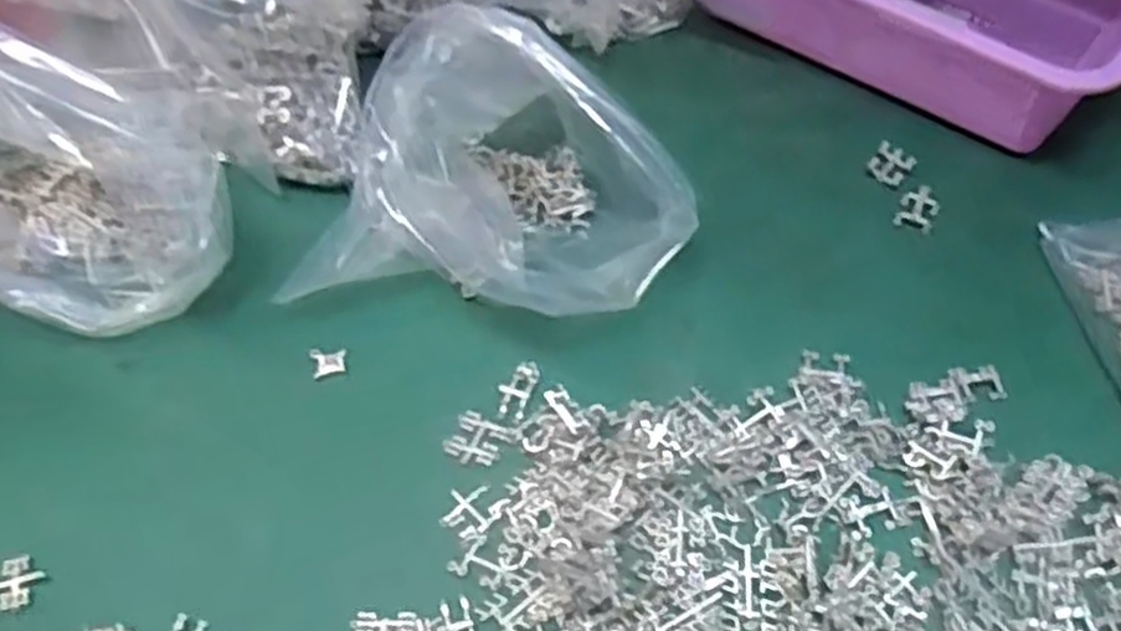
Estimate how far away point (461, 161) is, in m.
0.418
